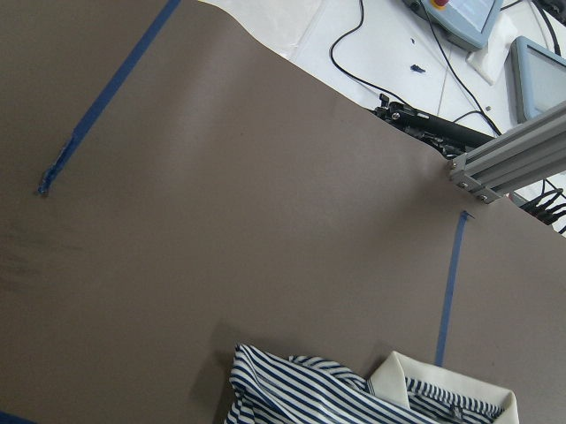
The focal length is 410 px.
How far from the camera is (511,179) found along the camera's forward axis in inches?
18.21

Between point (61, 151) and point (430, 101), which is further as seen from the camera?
point (430, 101)

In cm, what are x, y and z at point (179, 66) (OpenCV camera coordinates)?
(-10.1, -14.4, 40.0)

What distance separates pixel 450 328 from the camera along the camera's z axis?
1.429 ft

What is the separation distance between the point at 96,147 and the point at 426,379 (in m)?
0.368

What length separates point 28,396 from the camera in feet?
0.901

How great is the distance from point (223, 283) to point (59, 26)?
27.0 centimetres

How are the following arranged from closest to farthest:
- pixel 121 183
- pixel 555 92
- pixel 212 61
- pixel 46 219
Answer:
pixel 46 219 → pixel 121 183 → pixel 212 61 → pixel 555 92

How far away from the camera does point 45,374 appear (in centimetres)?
28.2

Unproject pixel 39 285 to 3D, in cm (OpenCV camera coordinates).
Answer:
(-17.6, 5.2, 29.7)

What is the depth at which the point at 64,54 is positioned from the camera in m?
0.357

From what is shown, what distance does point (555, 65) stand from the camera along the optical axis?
856 mm

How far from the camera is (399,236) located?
1.462ft

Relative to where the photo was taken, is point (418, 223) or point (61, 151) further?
point (418, 223)

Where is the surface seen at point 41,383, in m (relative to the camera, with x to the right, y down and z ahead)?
(-0.165, 0.116, 0.279)

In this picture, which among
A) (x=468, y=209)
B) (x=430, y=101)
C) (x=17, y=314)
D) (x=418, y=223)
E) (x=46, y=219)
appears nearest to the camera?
(x=17, y=314)

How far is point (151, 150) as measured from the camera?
362 mm

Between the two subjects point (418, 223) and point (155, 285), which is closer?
point (155, 285)

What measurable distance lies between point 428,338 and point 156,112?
346 mm

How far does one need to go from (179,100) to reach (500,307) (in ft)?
1.370

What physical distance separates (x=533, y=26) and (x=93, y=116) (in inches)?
39.13

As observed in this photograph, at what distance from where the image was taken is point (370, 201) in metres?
0.444

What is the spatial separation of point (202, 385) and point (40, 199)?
19.0cm
